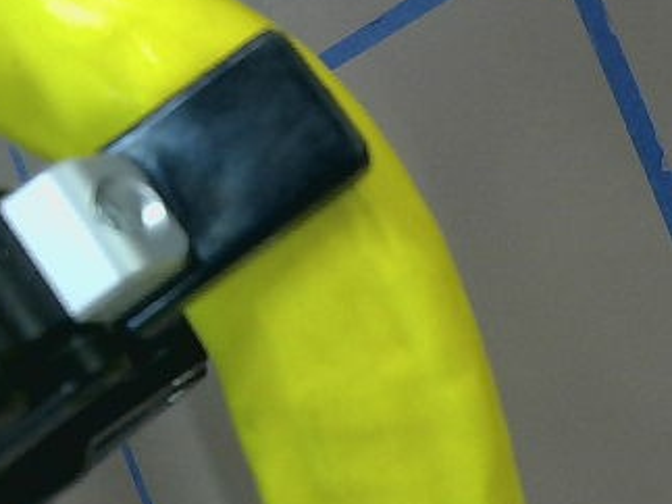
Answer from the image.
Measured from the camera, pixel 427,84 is 418 mm away.
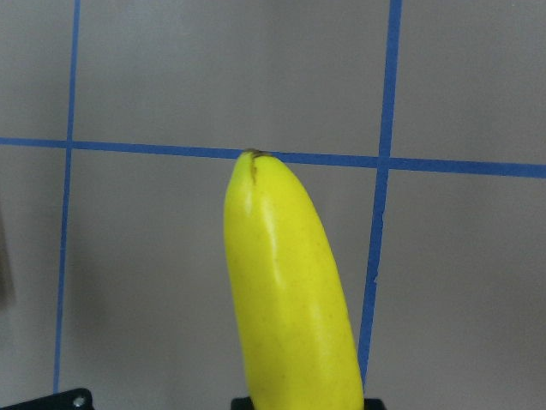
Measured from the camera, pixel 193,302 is 436 mm away.
